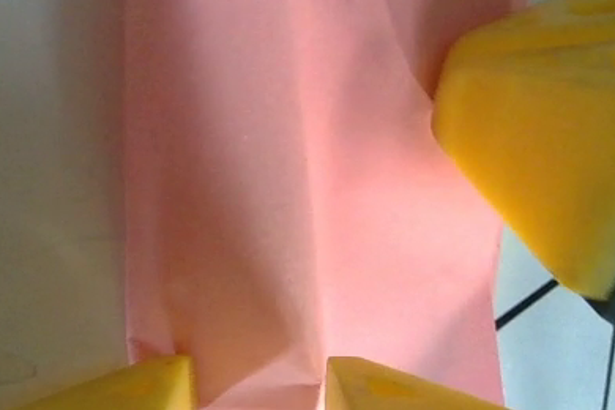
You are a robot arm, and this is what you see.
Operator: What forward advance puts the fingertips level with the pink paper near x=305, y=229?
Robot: 1.4 centimeters
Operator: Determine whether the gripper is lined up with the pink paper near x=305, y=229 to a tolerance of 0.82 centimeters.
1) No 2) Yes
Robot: 1
